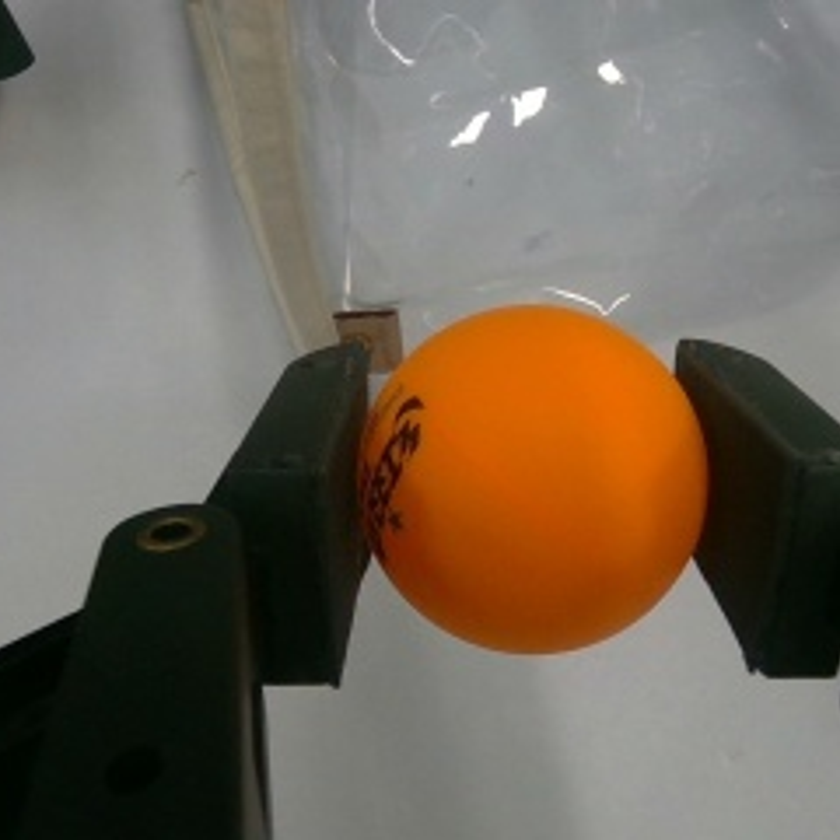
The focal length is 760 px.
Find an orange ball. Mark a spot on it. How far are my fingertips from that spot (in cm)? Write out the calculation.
Where the fingertips would meet: pixel (527, 463), depth ≈ 11.2 cm
Orange ball: pixel (533, 446), depth ≈ 8.4 cm
Forward = object depth − fingertip depth = 8.4 − 11.2 = -2.8 cm
Right of the fingertips ≈ -0.2 cm
Down from the fingertips ≈ -0.4 cm
Straight-line distance = √(forward² + right² + down²) = √((-2.8)² + (-0.2)² + (-0.4)²) = 2.8 cm
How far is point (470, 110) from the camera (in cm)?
28.9
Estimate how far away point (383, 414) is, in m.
0.093
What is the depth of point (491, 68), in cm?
29.4
